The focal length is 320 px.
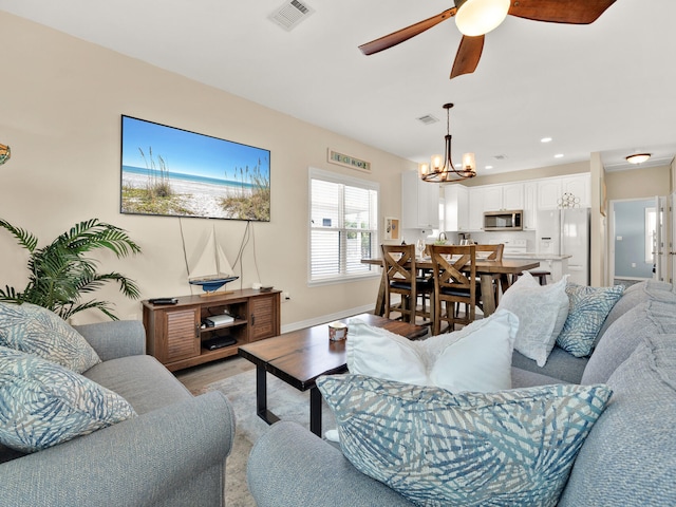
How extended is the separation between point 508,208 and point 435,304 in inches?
172

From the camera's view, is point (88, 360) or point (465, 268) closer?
point (88, 360)

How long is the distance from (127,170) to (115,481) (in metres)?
2.64

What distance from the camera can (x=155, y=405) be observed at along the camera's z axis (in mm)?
1321

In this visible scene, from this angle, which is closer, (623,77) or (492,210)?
(623,77)

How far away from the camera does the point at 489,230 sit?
6809 millimetres

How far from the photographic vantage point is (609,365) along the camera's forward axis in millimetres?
1000

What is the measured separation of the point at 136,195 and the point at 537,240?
633cm

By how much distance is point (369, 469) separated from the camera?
0.64 m

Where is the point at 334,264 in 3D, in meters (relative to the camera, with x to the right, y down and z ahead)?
(-0.05, 0.16, 4.63)

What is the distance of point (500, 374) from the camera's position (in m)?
0.81

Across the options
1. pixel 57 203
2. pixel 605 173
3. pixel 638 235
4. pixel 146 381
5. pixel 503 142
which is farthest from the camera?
pixel 638 235

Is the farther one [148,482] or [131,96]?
[131,96]

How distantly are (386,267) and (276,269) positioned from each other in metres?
1.31

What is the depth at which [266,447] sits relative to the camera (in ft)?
2.62

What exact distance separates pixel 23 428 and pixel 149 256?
2323mm

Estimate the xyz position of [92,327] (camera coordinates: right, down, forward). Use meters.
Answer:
(-1.43, 0.43, 1.84)

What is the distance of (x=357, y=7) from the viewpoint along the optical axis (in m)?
2.13

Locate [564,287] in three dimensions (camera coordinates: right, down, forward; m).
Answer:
(1.22, 0.18, 1.69)

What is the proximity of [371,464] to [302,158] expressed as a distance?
385 centimetres

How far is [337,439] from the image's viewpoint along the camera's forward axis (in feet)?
3.17

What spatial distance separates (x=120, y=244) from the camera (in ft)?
8.52

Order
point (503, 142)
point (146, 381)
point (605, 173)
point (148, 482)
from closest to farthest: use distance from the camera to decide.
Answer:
1. point (148, 482)
2. point (146, 381)
3. point (503, 142)
4. point (605, 173)
